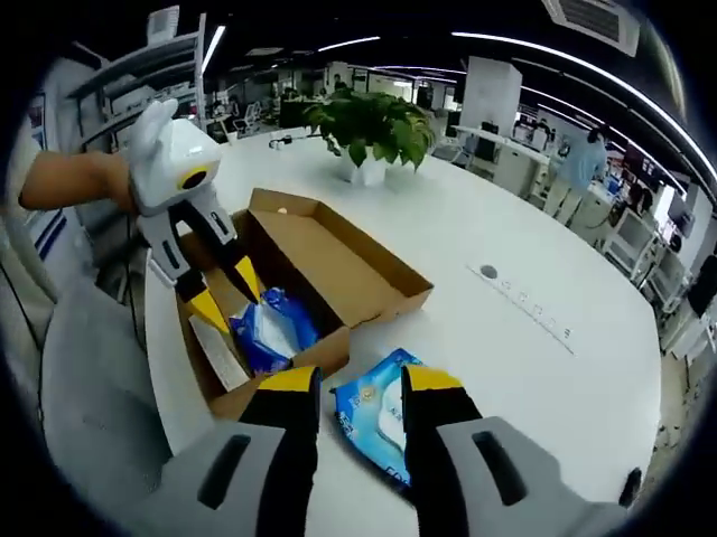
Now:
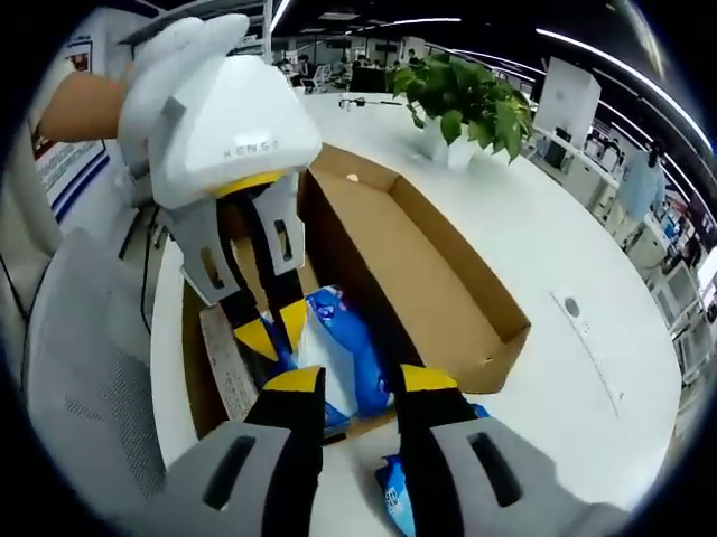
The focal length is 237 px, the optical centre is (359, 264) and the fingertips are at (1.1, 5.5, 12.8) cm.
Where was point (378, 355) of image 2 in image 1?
[312, 322]
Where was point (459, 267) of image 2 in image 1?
[370, 258]
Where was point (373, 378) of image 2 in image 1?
[311, 337]
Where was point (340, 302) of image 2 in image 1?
[283, 296]
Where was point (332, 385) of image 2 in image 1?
[284, 347]
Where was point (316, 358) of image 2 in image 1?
[270, 332]
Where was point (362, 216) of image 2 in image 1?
[290, 237]
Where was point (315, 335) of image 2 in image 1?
[269, 317]
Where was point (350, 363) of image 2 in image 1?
[295, 330]
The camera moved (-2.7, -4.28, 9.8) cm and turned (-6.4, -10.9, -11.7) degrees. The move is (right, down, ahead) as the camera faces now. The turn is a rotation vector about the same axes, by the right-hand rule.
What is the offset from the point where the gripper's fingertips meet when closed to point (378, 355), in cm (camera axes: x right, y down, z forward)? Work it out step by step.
Match in image 1: (312, 322)
Lens distortion: small
Without the rotation = (312, 322) rotated by (6.4, 10.9, 11.7) degrees = (350, 288)
Disparity in y = 288 − 355 = -67 px
Pixels from centre = 288 − 264 = 24 px
Depth = (focal length × move down − pixels from centre × move ahead) / disparity = (237 × (-4.28) − 24 × 9.8) / (-67) = (-1014.36 − 235.2) / (-67) = -1249.56 / (-67) = 18.7 cm
Right of the camera ≈ 1.6 cm
Down from the camera ≈ 7.6 cm
Offset = (right, down, depth) − fingertips = (1.6, 7.6, 18.7) − (1.1, 5.5, 12.8) = (0.5, 2.1, 5.9) cm
Between the fingers? no
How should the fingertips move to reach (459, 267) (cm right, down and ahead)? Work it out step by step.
Match in image 1: (370, 258)
Lens distortion: too large to triangulate
Estimated depth ≈ 27.6 cm
Right of the camera ≈ 12.4 cm
Down from the camera ≈ 0.4 cm
Offset = (right, down, depth) − fingertips = (12.4, 0.4, 27.6) − (1.1, 5.5, 12.8) = (11.3, -5.1, 14.8) cm
Between the fingers? no
